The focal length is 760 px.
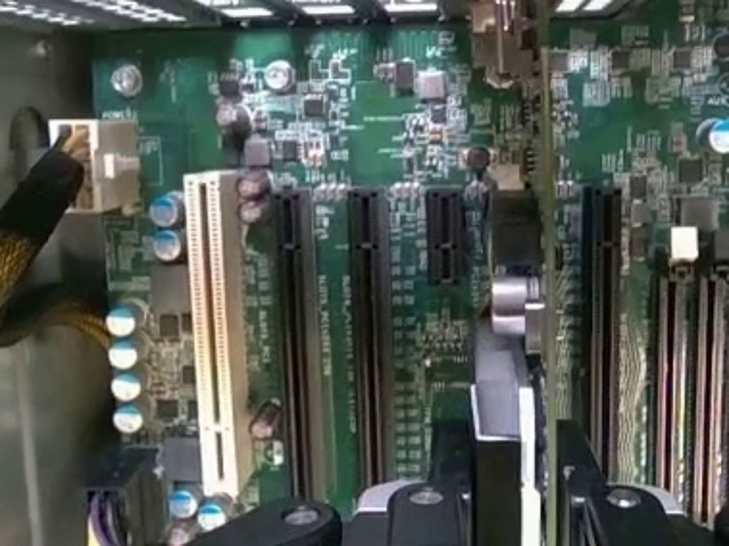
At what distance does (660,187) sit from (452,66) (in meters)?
0.063

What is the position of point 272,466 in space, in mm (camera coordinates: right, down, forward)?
(-25, 54, 220)

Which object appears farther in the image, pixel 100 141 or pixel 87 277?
pixel 87 277

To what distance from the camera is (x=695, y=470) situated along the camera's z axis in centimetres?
20.1

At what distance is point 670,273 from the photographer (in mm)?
186

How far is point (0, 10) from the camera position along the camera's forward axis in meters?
0.164

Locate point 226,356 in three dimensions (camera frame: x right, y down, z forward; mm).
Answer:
(-36, 22, 205)

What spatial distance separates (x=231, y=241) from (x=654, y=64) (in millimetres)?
119

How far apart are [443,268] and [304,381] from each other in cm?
5.0

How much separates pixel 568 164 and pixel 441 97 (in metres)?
0.038

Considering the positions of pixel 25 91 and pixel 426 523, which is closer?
pixel 426 523

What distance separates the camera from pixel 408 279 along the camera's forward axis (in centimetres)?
20.5

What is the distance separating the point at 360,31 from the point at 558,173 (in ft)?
0.210

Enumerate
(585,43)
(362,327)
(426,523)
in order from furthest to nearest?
1. (362,327)
2. (585,43)
3. (426,523)

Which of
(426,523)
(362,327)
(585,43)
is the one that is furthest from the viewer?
(362,327)

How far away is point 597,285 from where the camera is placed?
0.194m

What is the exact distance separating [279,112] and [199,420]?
0.084 m

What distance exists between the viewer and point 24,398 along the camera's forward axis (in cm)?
19.7

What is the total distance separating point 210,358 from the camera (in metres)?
0.205

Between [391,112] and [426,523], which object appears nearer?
[426,523]

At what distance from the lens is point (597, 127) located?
19.0 cm

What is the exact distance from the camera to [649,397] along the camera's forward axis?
20.0cm

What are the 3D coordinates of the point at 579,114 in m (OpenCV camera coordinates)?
(0.056, -0.041, 0.190)
